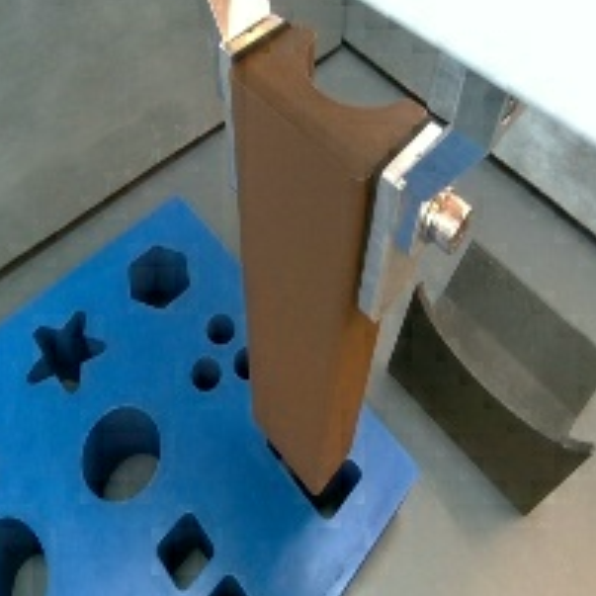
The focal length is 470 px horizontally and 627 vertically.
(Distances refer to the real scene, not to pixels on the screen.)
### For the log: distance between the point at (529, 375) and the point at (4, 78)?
Around 42.9 cm, point to point.

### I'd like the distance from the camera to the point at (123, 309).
About 29.6 cm from the camera.

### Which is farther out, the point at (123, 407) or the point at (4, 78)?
The point at (4, 78), I'd say.

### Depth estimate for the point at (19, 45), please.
The point at (19, 45) sits about 34.4 cm away.

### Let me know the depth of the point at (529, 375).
35.4 cm, roughly.

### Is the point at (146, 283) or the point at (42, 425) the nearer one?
The point at (42, 425) is nearer the lens.

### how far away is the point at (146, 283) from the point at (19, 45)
Around 16.6 cm, point to point.

